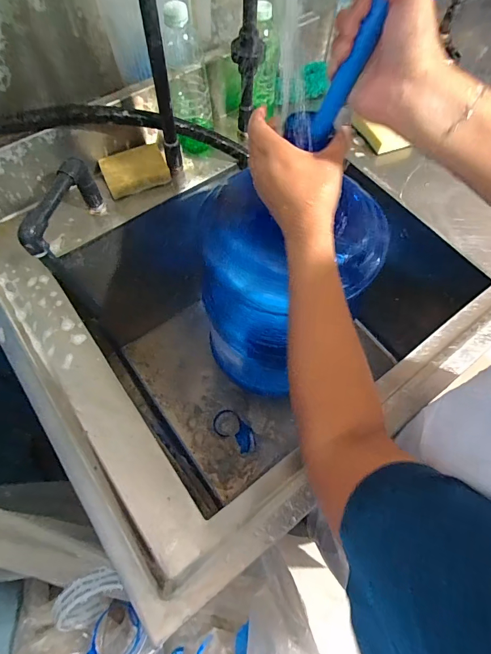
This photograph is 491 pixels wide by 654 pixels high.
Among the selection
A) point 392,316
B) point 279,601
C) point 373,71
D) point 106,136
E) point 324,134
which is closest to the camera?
point 373,71

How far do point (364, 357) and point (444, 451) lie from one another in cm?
10.7

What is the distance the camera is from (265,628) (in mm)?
455

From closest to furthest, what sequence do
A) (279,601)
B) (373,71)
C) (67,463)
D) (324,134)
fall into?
1. (373,71)
2. (324,134)
3. (67,463)
4. (279,601)

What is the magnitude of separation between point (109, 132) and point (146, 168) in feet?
0.257

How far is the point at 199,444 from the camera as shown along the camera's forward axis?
0.761 m

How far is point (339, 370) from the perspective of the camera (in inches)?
13.44

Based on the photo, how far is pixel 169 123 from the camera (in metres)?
0.557

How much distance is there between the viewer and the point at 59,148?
21.21 inches

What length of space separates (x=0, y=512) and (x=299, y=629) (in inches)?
15.81

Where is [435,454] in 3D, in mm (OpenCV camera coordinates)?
(140, 94, 262)

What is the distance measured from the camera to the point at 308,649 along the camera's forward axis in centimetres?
45.3

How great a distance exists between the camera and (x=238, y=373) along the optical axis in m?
0.652

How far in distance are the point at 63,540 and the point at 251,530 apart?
22.9 centimetres

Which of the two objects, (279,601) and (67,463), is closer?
(67,463)

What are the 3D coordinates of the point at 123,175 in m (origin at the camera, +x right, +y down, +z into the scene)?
(-0.196, -0.242, 0.571)

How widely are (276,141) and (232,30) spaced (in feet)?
1.789

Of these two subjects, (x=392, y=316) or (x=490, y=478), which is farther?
(x=392, y=316)

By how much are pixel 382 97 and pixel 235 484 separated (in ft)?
2.245

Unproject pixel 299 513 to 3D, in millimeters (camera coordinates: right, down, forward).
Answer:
(58, 203, 388)

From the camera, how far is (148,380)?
2.692ft

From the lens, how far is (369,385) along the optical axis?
0.331 m

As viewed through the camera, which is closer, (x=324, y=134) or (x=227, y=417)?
(x=324, y=134)
